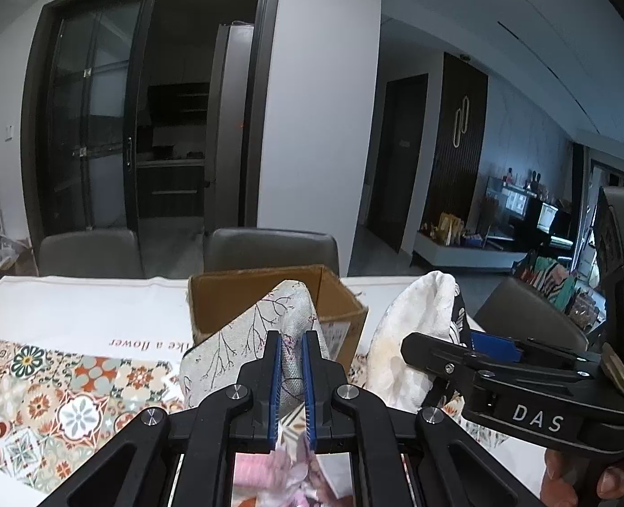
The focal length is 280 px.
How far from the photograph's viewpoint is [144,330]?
0.462 metres

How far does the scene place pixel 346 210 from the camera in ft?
5.229

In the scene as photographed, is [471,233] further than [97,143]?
Yes

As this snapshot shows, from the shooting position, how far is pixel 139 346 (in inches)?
16.51

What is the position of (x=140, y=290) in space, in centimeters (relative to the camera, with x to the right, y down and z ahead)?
(-42.2, 8.7, 58.4)

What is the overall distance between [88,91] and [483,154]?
3.494 m

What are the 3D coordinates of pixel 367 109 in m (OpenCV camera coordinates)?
(0.315, -0.796, 1.368)

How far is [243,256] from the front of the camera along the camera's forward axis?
0.737 meters

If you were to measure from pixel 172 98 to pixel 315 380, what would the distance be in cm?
375.9

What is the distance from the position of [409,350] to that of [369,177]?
377.2 centimetres

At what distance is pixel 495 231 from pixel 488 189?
552 millimetres

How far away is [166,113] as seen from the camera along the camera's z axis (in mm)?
2847

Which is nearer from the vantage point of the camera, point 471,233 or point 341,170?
point 341,170

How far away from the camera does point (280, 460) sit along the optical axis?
0.239m

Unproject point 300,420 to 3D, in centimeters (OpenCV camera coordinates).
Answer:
(-1.3, 24.1, 34.8)

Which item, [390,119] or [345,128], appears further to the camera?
[390,119]

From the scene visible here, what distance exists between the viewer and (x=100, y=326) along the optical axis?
1.438 feet

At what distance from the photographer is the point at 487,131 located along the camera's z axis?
2.382 metres

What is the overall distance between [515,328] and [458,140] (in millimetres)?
2346

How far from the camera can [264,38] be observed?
1.088 metres

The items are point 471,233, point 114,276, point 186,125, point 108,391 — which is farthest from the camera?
point 186,125

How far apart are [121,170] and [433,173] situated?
2.591 metres

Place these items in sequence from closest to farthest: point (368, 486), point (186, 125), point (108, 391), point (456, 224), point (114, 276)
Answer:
point (368, 486) < point (108, 391) < point (114, 276) < point (456, 224) < point (186, 125)
